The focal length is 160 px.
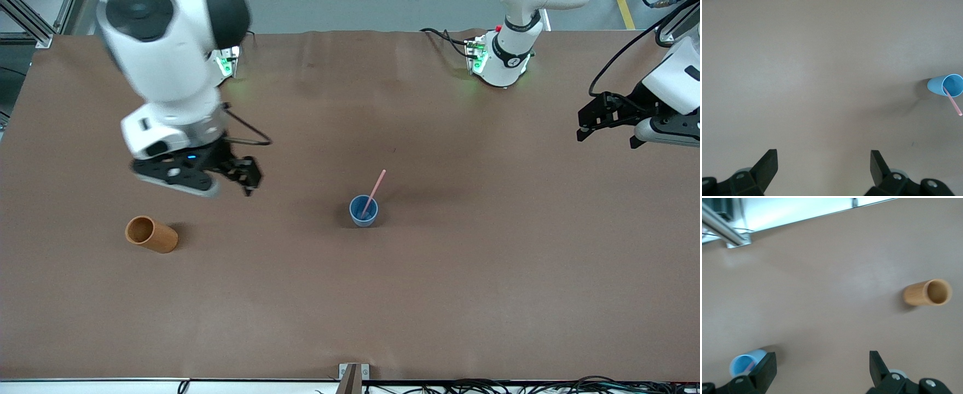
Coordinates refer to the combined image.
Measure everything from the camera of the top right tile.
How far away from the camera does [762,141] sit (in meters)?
0.642

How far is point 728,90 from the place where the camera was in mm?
616

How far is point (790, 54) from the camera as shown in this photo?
0.603m

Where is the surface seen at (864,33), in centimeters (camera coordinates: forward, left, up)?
(59.7, -11.8, 25.3)

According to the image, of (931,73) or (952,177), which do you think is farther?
(952,177)

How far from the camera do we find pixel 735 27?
0.589m

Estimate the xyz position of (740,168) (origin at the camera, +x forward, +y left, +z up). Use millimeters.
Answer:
(654, 391, -285)

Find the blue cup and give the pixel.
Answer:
(942, 85)

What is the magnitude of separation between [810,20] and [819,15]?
0.039 meters

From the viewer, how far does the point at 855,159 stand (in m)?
0.656

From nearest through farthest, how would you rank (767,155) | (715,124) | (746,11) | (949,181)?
(767,155), (746,11), (715,124), (949,181)

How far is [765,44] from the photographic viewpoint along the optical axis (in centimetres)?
59.7

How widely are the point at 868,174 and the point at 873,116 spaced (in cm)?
25.4

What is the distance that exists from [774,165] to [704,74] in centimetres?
66.2

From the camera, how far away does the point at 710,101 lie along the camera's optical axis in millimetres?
620

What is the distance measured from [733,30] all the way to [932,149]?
92.0 cm

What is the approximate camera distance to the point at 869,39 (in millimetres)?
600

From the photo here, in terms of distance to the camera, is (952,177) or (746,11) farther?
(952,177)
